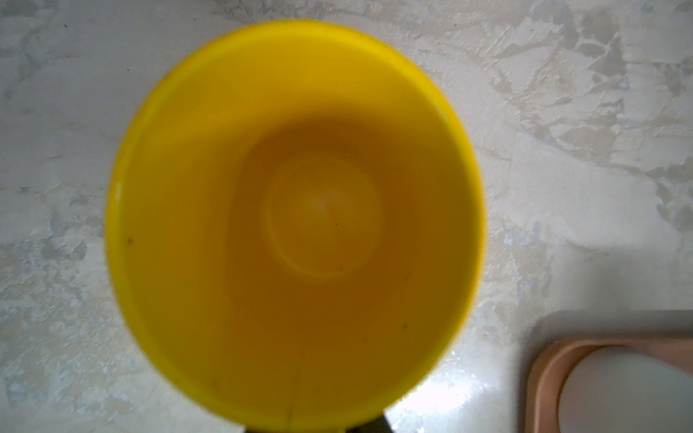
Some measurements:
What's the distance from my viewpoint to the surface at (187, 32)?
0.150 meters.
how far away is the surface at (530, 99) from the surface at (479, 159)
0.054 meters.
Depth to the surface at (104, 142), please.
0.147 meters.
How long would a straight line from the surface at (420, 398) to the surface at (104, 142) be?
0.251 meters.
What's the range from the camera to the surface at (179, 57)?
0.150 meters.
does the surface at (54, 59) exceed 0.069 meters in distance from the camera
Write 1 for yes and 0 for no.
1
